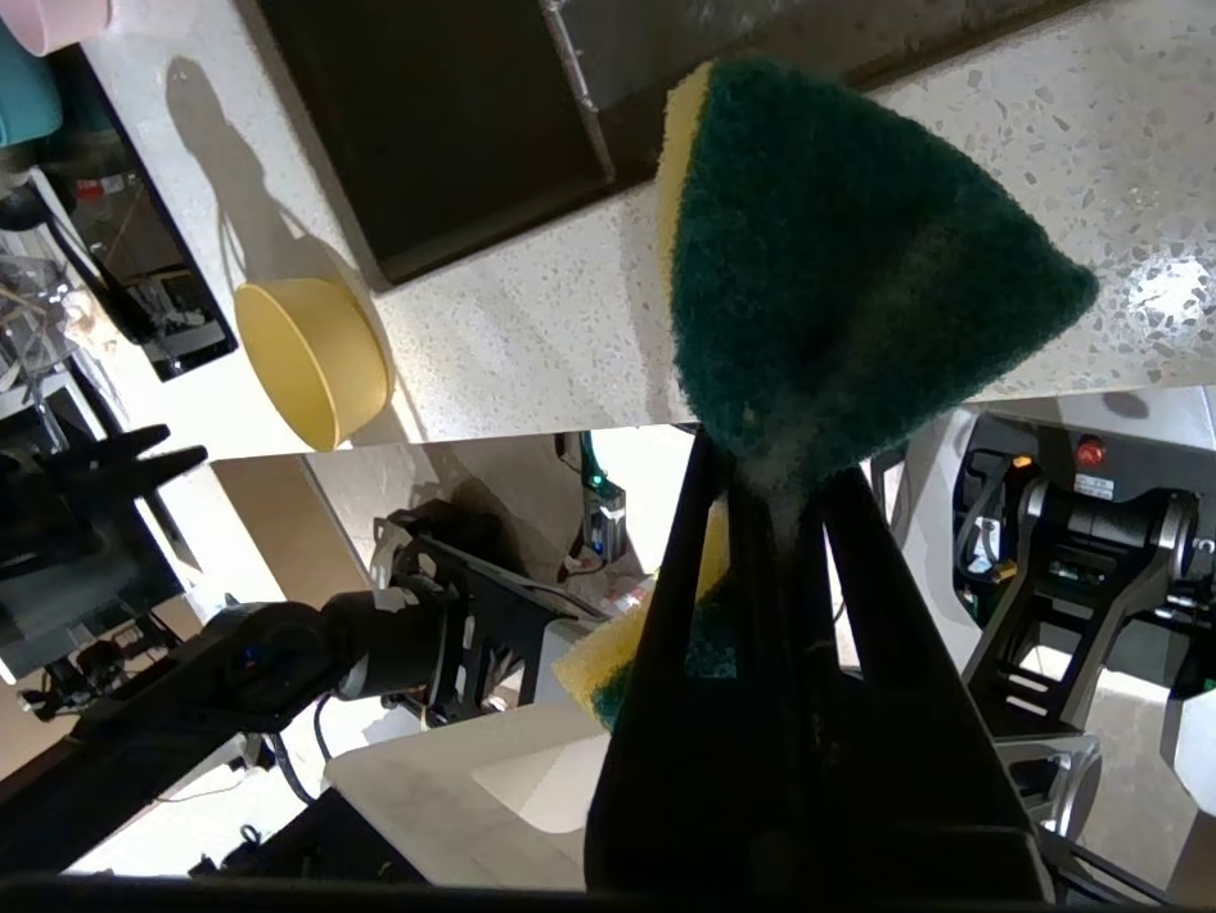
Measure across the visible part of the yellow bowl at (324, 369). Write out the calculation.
Real span ≈ 10.5 cm
Endpoints: (273, 280), (358, 429)
Span in the image = √((358 − 273)² + (429 − 280)²) = 172 px
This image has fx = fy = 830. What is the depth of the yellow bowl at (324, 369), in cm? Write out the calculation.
Depth = focal length × real span ÷ span in the image = 830 × 10.5 ÷ 172 = 50.7 cm
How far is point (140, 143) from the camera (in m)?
0.669
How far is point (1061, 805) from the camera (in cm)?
75.9
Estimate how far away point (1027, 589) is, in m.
0.985
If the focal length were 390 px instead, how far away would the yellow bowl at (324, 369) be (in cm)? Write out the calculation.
Depth = focal length × real span ÷ span in the image = 390 × 10.5 ÷ 172 = 23.8 cm
